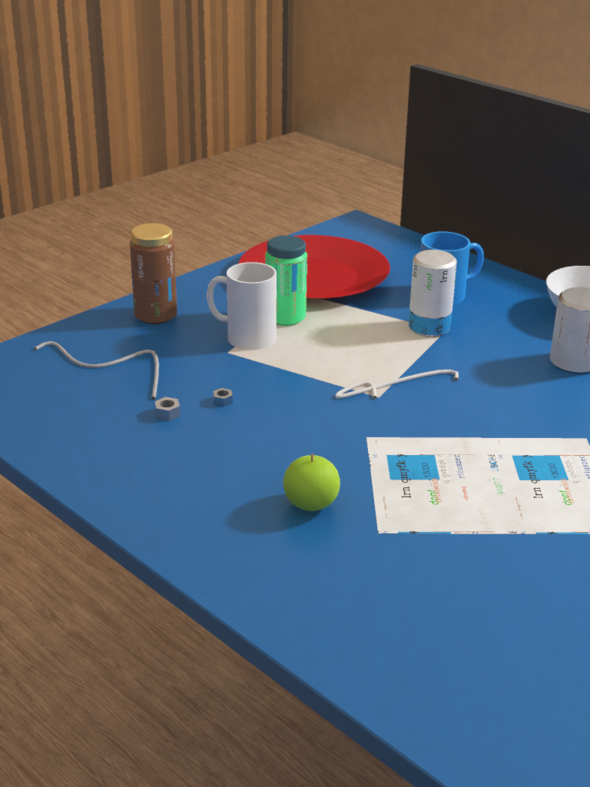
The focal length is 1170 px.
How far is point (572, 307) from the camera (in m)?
1.677
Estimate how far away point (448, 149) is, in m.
2.250
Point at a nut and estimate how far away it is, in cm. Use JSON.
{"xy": [223, 396], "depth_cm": 163.0}
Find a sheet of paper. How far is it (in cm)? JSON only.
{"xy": [481, 485], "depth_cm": 147.8}
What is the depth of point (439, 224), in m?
2.332
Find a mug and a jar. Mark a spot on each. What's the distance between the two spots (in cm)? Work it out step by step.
Mug: at (248, 304), depth ≈ 173.7 cm
Jar: at (289, 277), depth ≈ 179.7 cm
Gap in the image plane ≈ 7.6 cm
Depth gap = 179.7 - 173.7 = 6.0 cm
Straight-line distance = sqrt(gap in the image plane^2 + depth gap^2) = sqrt(7.6^2 + 6.0^2) = 9.7 cm
